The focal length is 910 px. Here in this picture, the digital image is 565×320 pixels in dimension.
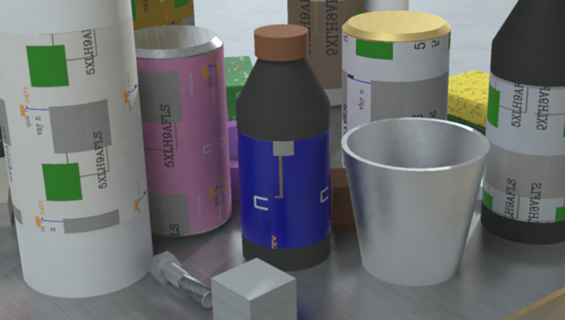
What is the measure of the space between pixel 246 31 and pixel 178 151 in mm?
530

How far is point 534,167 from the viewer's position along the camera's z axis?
1.754 feet

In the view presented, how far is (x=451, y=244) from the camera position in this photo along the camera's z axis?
502 millimetres

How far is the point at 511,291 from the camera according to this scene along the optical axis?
503mm

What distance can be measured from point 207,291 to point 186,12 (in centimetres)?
28.2

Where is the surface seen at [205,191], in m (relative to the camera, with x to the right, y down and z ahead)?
(-0.047, 0.019, 0.561)

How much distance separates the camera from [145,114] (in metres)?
0.538

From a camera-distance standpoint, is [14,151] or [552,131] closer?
[14,151]

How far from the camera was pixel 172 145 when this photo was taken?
54.3 cm

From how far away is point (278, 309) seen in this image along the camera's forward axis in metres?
0.458

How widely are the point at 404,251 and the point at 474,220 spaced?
0.104 metres

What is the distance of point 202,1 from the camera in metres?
1.206

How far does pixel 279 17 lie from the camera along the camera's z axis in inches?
43.91

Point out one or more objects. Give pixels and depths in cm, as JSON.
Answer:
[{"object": "bottle", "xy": [284, 154], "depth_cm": 50.2}, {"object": "cup", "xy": [414, 203], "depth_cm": 48.2}, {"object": "bolt", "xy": [183, 281], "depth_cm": 50.0}, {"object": "can", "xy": [184, 129], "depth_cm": 54.1}]

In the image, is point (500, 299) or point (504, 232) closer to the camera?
point (500, 299)

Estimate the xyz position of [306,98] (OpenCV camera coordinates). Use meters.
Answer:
(0.013, -0.034, 0.498)

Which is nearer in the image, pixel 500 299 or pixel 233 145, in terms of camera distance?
pixel 500 299

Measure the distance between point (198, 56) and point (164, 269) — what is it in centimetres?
12.4
